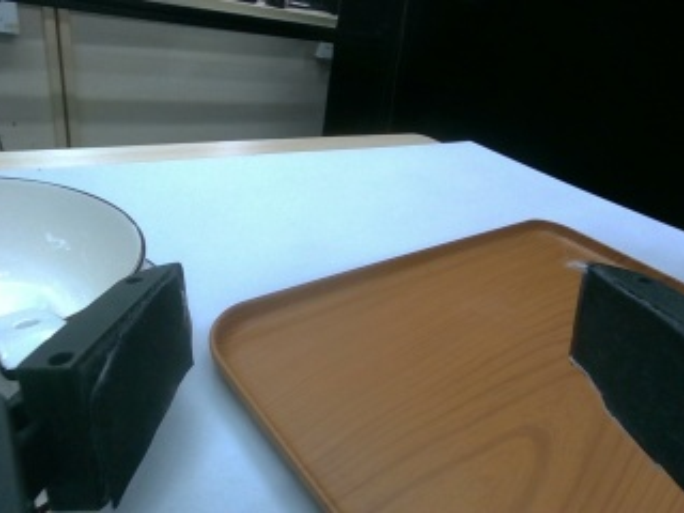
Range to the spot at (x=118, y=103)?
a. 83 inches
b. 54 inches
b
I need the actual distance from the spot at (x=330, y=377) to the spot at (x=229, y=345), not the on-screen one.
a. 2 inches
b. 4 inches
a
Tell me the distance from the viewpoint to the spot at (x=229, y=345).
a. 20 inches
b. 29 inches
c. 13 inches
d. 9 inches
d
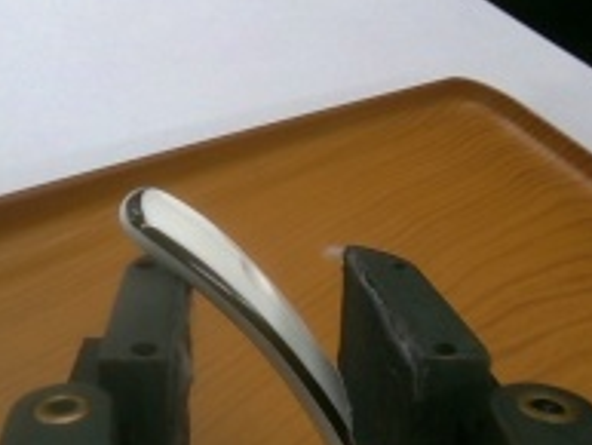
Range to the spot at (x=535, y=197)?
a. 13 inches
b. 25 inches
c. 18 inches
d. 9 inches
a
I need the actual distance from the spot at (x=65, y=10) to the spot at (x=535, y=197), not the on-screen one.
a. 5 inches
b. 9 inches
b
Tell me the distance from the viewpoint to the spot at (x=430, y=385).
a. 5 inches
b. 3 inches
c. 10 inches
b
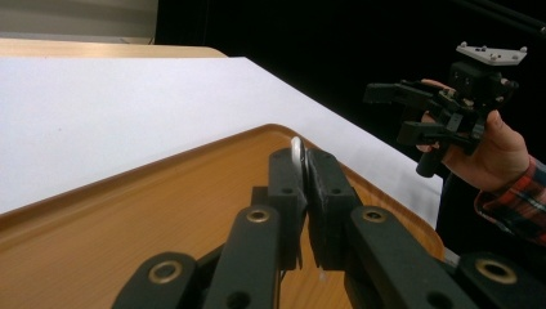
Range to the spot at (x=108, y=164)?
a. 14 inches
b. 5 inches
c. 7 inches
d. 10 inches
d
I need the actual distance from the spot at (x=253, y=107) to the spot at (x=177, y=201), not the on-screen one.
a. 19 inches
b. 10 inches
b
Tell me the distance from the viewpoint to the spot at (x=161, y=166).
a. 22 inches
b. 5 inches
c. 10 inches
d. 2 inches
c
